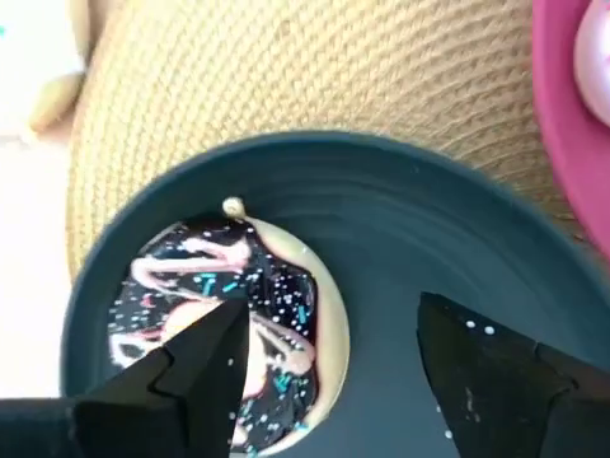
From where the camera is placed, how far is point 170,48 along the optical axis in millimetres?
161

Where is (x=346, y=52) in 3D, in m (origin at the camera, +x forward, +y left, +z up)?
(0.146, -0.014, 0.062)

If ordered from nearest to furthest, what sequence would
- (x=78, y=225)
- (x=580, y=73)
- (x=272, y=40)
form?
(x=580, y=73) → (x=272, y=40) → (x=78, y=225)

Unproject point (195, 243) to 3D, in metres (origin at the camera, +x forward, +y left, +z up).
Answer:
(0.138, 0.037, -0.005)

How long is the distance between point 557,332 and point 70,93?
0.203 metres

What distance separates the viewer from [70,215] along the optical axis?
7.33 inches

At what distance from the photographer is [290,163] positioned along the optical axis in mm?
138

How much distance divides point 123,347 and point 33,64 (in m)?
0.111

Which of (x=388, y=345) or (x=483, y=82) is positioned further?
(x=388, y=345)

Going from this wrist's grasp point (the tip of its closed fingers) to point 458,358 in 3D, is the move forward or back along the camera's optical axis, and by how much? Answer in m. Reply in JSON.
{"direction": "back", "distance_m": 0.026}

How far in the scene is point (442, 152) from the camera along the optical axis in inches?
5.71

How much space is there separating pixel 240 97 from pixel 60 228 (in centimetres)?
11.2

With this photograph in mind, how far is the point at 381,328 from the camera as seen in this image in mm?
161

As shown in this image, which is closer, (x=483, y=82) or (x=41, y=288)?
(x=483, y=82)

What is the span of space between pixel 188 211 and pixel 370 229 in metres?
0.064

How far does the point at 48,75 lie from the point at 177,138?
0.052m

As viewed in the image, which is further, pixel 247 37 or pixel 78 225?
pixel 78 225

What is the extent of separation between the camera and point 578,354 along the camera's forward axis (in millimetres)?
139

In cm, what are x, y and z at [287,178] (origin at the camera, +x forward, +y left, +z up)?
(14.1, 0.6, 1.7)

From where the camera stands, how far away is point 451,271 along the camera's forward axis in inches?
5.73

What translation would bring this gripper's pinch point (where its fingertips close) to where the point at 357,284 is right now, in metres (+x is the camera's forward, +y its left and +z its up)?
(0.045, -0.013, 0.000)

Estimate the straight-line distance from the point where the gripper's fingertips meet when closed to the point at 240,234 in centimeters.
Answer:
4.4

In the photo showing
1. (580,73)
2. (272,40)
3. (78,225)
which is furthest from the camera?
(78,225)

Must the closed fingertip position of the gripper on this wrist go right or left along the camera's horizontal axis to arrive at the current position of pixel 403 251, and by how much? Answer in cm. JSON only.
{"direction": "right", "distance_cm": 2.8}

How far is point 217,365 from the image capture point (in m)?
0.075

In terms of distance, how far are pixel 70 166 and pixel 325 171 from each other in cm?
12.0

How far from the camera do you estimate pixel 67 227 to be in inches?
7.41
